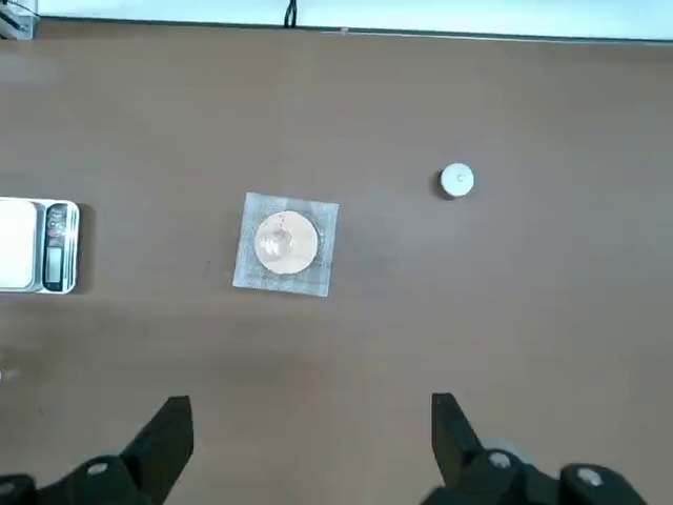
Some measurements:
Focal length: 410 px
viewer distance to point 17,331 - 26.0 in
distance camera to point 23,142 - 26.2 in
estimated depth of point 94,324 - 26.1 in
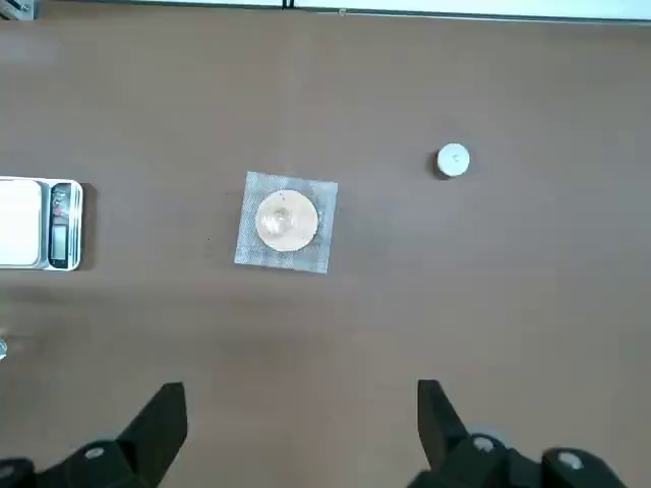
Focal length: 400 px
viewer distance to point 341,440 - 26.3 in
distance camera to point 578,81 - 26.2 in
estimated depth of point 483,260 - 26.2 in
